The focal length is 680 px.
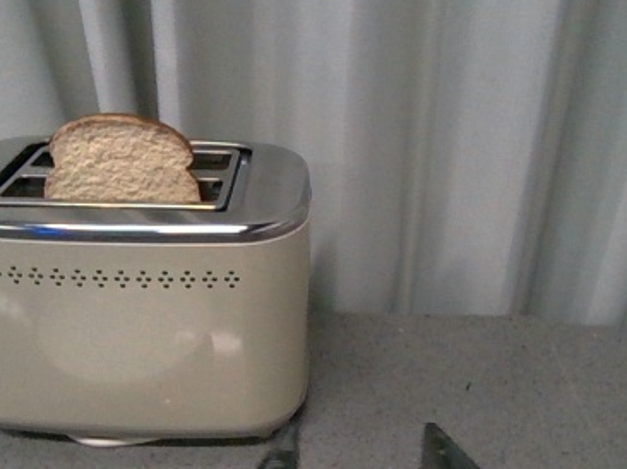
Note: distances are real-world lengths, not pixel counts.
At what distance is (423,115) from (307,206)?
0.730 ft

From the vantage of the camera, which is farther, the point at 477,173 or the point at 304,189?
the point at 477,173

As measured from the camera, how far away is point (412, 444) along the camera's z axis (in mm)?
490

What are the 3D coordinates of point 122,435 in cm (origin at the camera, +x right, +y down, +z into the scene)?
(-13.7, 14.4, 47.3)

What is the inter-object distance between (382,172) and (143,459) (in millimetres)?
318

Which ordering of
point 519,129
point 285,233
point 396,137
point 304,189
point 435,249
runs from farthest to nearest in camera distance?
point 435,249
point 396,137
point 519,129
point 304,189
point 285,233

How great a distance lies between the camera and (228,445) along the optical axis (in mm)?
484

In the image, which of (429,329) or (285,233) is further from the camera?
(429,329)

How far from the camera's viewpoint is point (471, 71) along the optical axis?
22.64 inches

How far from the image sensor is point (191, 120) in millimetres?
593

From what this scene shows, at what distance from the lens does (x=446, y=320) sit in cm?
64.7

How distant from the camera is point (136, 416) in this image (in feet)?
1.506

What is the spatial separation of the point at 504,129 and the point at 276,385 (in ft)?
0.945

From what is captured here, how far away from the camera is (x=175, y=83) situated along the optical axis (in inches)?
22.50

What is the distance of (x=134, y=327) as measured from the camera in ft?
1.391

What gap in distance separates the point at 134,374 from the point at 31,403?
0.082m

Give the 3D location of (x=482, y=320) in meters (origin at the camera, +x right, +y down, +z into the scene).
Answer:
(0.160, 0.083, 0.648)

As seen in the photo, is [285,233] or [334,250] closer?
[285,233]

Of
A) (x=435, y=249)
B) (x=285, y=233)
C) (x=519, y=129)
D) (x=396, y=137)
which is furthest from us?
(x=435, y=249)

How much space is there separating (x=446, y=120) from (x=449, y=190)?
0.208 ft

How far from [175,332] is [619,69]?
0.421m

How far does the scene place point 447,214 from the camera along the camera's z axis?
0.640 meters

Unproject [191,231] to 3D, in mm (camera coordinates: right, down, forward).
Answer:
(-71, -1, 396)
